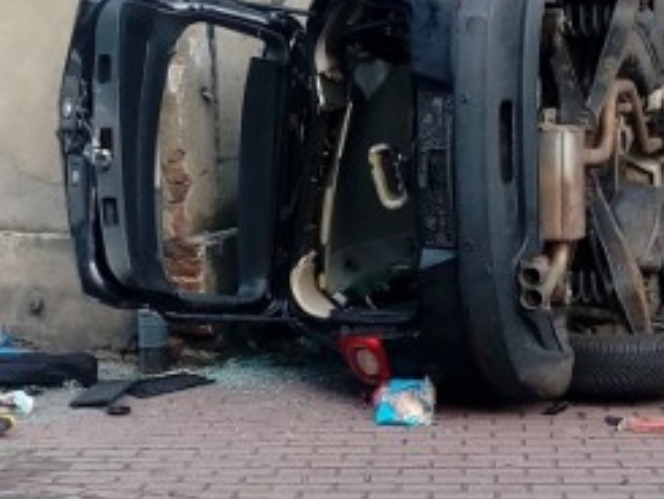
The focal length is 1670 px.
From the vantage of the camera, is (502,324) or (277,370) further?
(277,370)

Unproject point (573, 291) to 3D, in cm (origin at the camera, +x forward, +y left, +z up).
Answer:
(690, -98, -17)

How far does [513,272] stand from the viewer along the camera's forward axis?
246 inches

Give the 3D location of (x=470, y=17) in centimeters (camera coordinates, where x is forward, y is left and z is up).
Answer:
(614, -51, 85)

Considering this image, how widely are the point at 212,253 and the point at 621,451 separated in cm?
231

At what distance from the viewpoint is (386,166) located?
270 inches

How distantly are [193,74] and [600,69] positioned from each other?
1960 millimetres

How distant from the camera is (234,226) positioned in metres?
7.96

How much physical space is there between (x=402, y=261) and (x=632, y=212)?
3.22 feet

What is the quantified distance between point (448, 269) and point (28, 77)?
8.79 feet

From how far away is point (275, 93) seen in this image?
708cm

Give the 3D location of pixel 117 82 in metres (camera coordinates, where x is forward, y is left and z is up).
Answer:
(7.03, 0.91, 0.71)

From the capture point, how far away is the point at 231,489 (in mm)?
5837

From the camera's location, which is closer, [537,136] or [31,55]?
[537,136]

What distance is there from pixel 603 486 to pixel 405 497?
0.67 metres

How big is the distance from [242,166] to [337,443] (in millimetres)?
1389

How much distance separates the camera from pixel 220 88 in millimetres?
7879

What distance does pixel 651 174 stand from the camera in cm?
731

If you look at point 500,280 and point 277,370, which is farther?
point 277,370

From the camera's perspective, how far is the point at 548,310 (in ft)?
21.0

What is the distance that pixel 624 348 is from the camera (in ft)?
22.0
